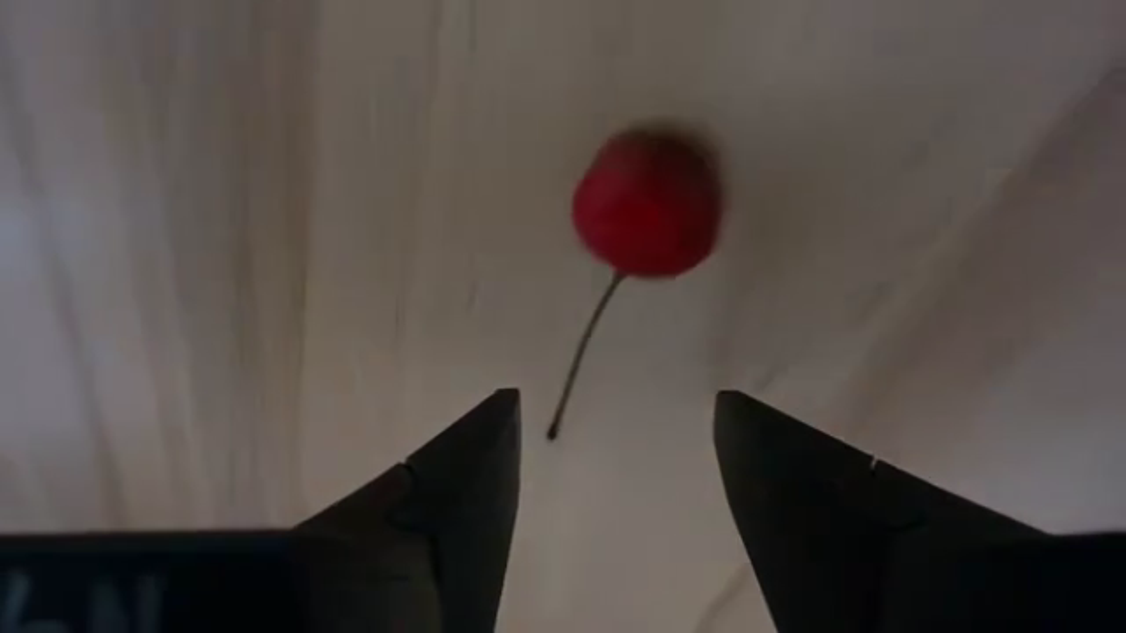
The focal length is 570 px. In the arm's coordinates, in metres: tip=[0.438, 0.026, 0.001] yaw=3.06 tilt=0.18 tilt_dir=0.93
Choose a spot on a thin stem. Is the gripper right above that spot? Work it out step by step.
Thin stem: pixel (584, 340)
Going straight down, the gripper lands at: (620, 388)
Error right in the picture ≈ -0.008 m
Error up in the picture ≈ 0.011 m
Picture right, in the arm's axes = (cos(yaw), sin(yaw)) = (cos(3.06), sin(3.06)) = (-0.997, 0.082)
Picture up, in the arm's axes = (-sin(yaw), cos(yaw)) = (-0.082, -0.997)
Move = error right × picture right + error up × picture up = -0.008 × (-0.997, 0.082) + 0.011 × (-0.082, -0.997) = (0.007, -0.012) m
Target = tip + move = (0.438, 0.026) + (0.007, -0.012) = (0.445, 0.014) m
Distance to move = √(0.007² + (-0.012)²) = 0.014 m
Lined up (within 0.02 m)? 0.014 < 0.02, so yes
